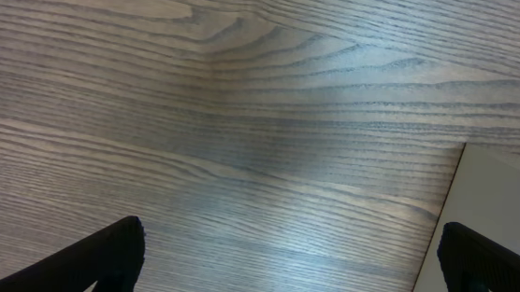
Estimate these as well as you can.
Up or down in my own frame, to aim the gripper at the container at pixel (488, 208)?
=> down
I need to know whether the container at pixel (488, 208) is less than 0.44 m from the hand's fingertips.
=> yep
